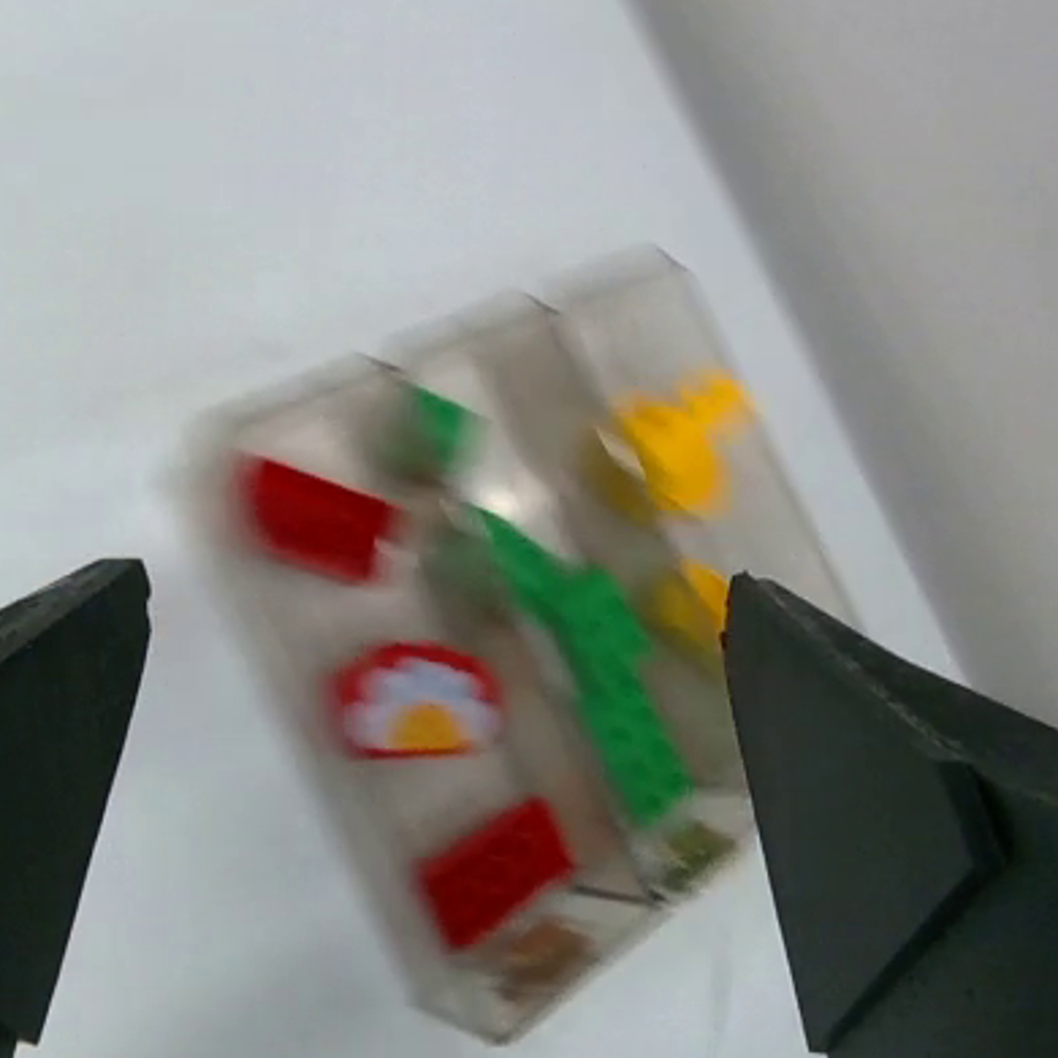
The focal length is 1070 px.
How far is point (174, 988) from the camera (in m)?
0.361
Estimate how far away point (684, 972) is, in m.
0.455
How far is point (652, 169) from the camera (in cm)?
56.5
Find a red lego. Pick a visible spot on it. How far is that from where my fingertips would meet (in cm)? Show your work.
Where the fingertips would meet: at (428, 596), depth ≈ 14.9 cm
Red lego: at (505, 861), depth ≈ 39.9 cm
Ahead = object depth − fingertip depth = 39.9 − 14.9 = 25.0 cm
Right of the fingertips ≈ 1.9 cm
Down from the fingertips ≈ 12.8 cm
Total distance = √(ahead² + right² + down²) = √(25.0² + 1.9² + 12.8²) = 28.2 cm
